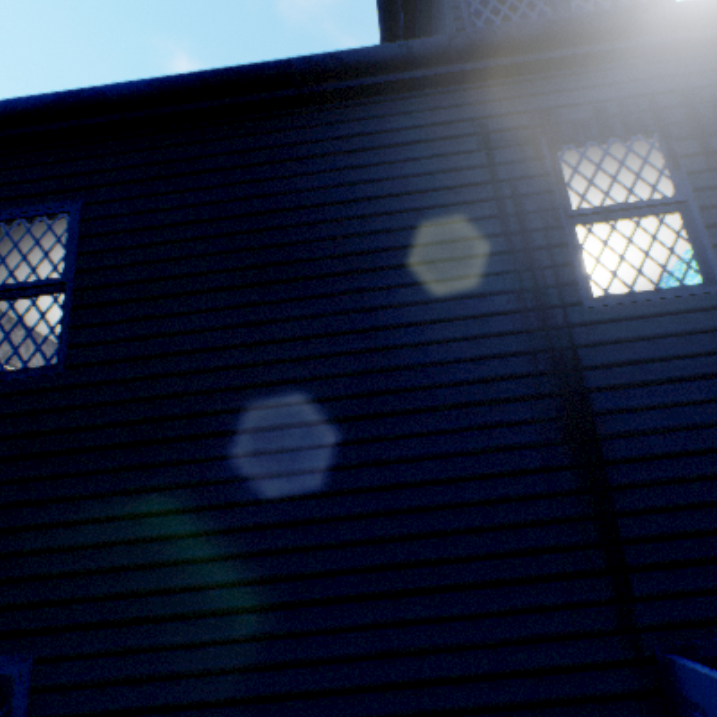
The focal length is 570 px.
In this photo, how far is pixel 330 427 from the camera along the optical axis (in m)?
4.11

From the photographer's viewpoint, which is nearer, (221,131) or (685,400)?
(685,400)

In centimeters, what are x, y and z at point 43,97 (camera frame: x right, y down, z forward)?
(-267, -223, 489)

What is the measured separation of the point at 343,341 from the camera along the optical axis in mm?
4317

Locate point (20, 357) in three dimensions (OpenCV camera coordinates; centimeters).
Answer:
(-489, -3, 851)

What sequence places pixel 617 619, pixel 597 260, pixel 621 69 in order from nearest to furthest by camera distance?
pixel 617 619, pixel 621 69, pixel 597 260

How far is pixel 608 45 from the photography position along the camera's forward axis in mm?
4746

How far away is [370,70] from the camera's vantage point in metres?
4.75

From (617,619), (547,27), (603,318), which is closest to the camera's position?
(617,619)

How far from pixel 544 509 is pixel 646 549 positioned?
656mm

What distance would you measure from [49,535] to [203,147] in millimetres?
3333

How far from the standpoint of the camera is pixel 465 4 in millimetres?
5561

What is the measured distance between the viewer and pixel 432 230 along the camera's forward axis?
4542mm

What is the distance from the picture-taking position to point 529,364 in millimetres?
4092

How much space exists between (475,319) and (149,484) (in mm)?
2628

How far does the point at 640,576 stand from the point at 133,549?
3.31 m

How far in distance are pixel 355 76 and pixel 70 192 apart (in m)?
2.69

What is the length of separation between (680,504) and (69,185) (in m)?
5.45

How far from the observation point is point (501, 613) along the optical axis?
360cm

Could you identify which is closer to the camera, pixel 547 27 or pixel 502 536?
pixel 502 536

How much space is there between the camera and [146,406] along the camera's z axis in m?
4.33

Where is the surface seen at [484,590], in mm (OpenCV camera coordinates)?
(803, 1459, 3655)

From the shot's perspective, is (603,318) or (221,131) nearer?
(603,318)
